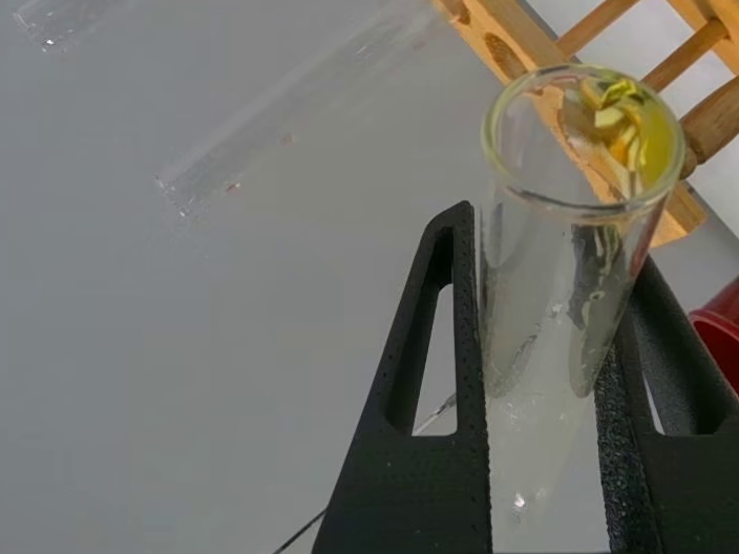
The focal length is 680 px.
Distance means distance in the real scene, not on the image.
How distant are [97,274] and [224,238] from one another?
83 mm

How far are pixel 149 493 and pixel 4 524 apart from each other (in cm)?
9.2

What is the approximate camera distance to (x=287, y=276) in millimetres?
427

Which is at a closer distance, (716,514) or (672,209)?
(716,514)

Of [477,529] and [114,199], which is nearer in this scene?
[477,529]

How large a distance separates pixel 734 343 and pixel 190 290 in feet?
1.04

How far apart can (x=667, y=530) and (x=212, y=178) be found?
159 mm

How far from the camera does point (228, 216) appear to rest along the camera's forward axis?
1.420 feet

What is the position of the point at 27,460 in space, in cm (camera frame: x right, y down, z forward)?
(-20.7, 11.2, 45.6)

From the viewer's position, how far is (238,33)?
0.43 metres

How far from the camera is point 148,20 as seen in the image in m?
0.44

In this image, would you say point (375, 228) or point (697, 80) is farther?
point (375, 228)

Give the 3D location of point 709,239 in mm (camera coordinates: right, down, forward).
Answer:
(204, -22, 382)

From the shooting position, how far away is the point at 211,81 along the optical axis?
1.421 feet

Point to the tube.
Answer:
(563, 268)

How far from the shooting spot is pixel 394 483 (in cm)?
7.7

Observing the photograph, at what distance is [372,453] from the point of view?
0.267 feet

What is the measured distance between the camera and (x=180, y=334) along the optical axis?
0.44m
